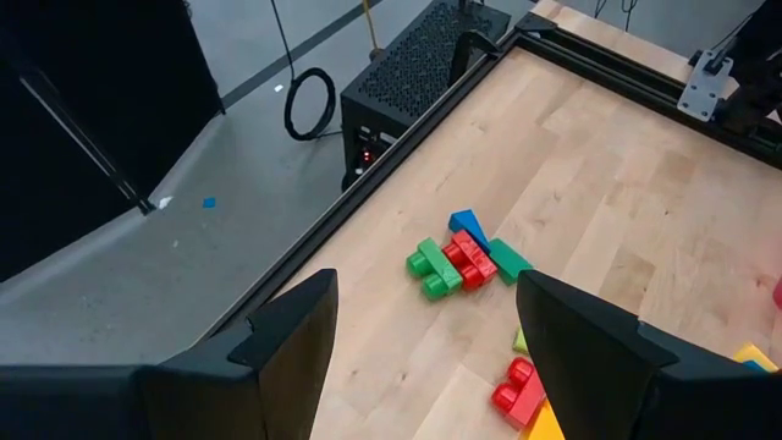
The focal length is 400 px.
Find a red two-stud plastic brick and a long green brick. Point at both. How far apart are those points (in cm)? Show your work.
Red two-stud plastic brick: pixel (477, 268), depth ≈ 44.3 cm
Long green brick: pixel (430, 264), depth ≈ 44.9 cm
Offset across the image ≈ 5.1 cm
Depth offset = 44.9 - 44.3 = 0.6 cm
Distance = √(offset across the image² + depth offset²) = √(5.1² + 0.6²) = 5.1 cm
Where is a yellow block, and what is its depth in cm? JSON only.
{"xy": [750, 353], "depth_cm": 42.7}
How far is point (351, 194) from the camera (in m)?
0.503
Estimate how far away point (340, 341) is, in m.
0.426
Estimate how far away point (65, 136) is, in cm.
107.4
